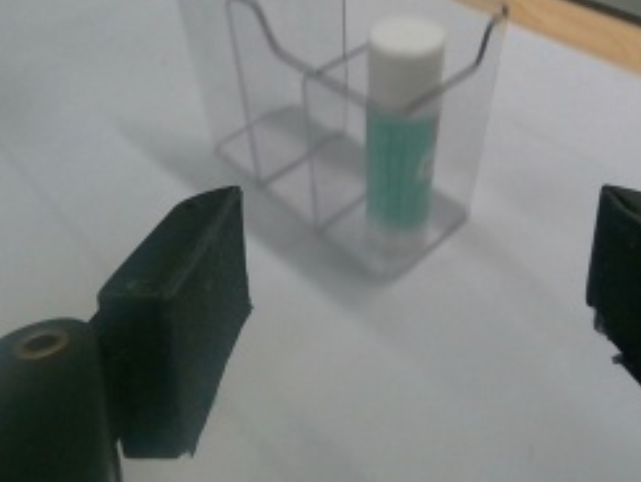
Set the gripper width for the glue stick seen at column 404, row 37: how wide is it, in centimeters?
approximately 2.4 centimeters
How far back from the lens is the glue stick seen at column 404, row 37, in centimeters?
approximately 21.5 centimeters
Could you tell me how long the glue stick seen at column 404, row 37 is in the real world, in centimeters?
approximately 9.3 centimeters
